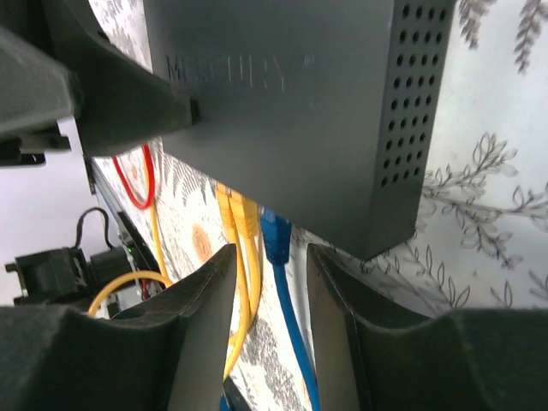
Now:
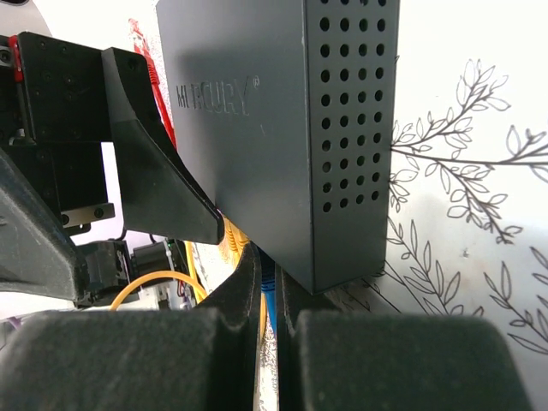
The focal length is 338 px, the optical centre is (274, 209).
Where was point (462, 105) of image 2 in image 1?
[478, 165]
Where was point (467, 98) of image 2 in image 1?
[482, 161]
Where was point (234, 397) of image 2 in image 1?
on the gripper
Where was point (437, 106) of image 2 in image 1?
[455, 162]
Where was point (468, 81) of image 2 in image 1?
[484, 149]
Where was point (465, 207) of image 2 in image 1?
[476, 240]
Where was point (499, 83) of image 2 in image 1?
[510, 154]
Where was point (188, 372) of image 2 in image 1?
on the gripper
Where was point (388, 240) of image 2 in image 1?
[404, 259]
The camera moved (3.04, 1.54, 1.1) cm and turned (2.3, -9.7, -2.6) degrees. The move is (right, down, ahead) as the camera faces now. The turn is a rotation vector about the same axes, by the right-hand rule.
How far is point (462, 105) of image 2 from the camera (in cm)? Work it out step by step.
Same point in image 1: (478, 165)
Lens distortion: small
Corrected for the turn = (478, 165) rotated by (-2.3, 9.7, 2.6) degrees = (567, 186)
Parallax in x = 567 - 462 = 105 px
Pixels from centre = 567 - 274 = 293 px
Depth = (focal length × move right - pixels from centre × move ahead) / parallax = (338 × 3.04 - 293 × 1.1) / 105 = (1027.52 - 322.3) / 105 = 705.22 / 105 = 6.7 cm
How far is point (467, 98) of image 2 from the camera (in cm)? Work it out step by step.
Same point in image 1: (482, 161)
Lens distortion: small
Corrected for the turn = (482, 161) rotated by (-2.3, 9.7, 2.6) degrees = (572, 181)
Parallax in x = 572 - 467 = 105 px
Pixels from centre = 572 - 274 = 298 px
Depth = (focal length × move right - pixels from centre × move ahead) / parallax = (338 × 3.04 - 298 × 1.1) / 105 = (1027.52 - 327.8) / 105 = 699.72 / 105 = 6.7 cm
